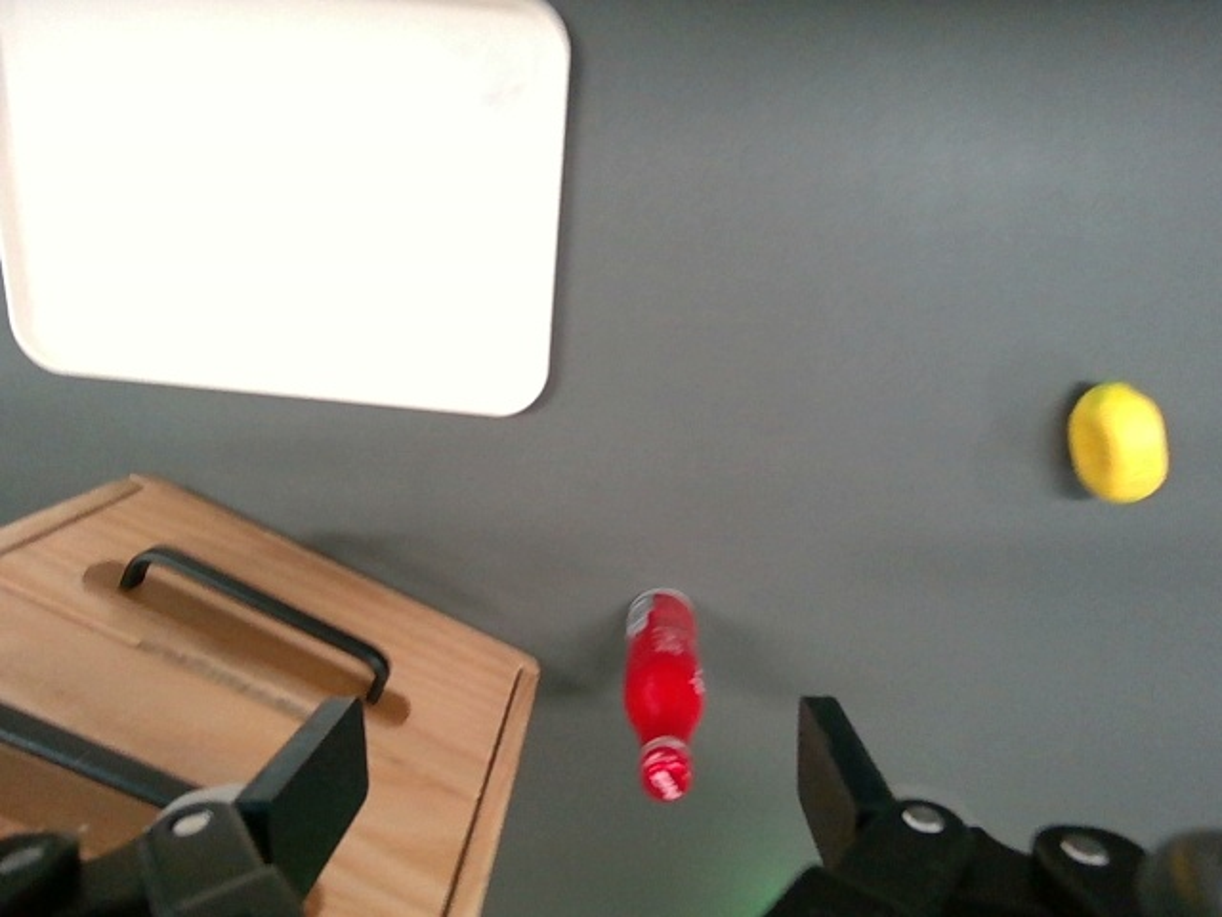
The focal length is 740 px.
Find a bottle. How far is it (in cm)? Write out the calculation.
Position in the image: (663, 682)
Edge pixels: (625, 695), (703, 695)
Span in the image = 703 - 625 = 78 px
Real span ≈ 5.0 cm
Depth = focal length · real span / span in the image = 740 · 5.0 / 78 = 47.4 cm
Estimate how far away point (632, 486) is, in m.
0.548
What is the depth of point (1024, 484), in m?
0.542
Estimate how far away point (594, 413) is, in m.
0.532
